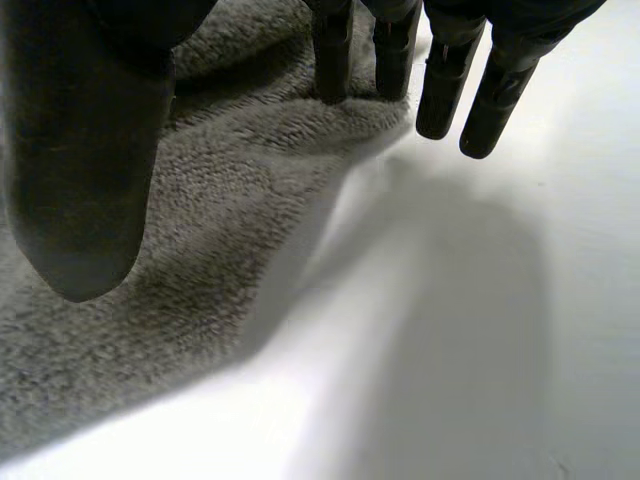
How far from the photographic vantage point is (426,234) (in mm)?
256

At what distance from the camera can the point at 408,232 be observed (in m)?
0.258

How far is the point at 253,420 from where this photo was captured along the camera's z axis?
0.673 ft

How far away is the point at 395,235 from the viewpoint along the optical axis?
25.8cm

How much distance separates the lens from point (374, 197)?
0.275 meters

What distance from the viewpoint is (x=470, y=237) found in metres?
0.253
